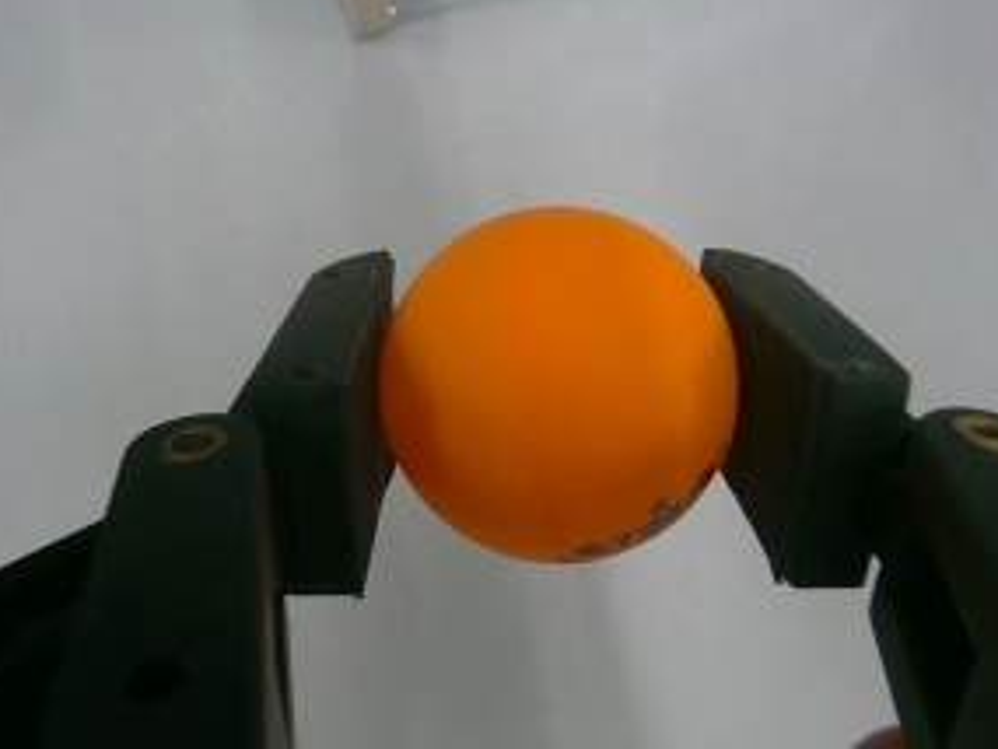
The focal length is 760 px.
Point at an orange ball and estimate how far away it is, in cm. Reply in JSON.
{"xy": [562, 383], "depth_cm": 8.1}
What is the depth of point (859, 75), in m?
0.20
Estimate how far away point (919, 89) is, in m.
0.20
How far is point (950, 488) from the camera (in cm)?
6.5
